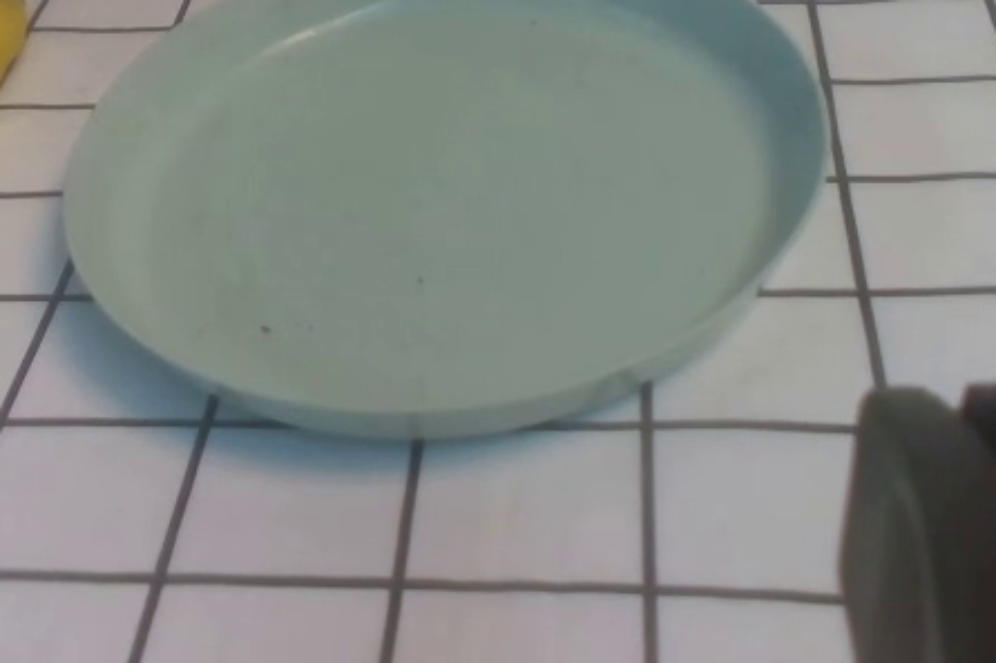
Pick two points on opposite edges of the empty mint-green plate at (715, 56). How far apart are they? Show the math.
Actual size ≈ 18.3 cm
Opposite edges: (68, 186), (818, 186)
Apparent size = 818 - 68 = 750 px
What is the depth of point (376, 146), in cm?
36.7
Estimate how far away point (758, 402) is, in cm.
29.2
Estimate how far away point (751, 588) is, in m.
0.258
